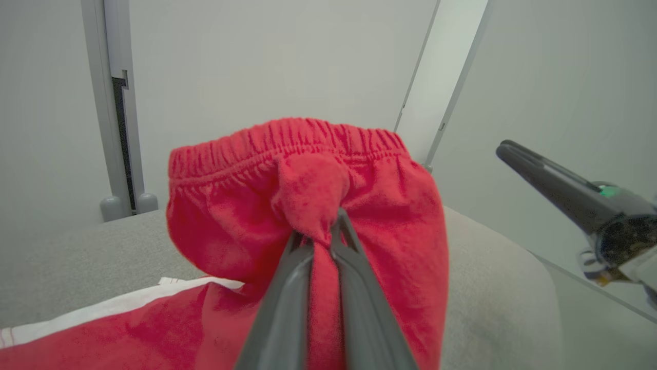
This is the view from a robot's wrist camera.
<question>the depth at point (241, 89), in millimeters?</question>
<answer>649 mm.</answer>
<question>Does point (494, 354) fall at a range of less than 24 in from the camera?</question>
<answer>Yes.</answer>
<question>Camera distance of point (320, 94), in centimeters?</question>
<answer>84.6 cm.</answer>
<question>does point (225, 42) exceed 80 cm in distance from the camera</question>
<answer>No.</answer>
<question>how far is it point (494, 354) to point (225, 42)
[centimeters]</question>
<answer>73.0 cm.</answer>
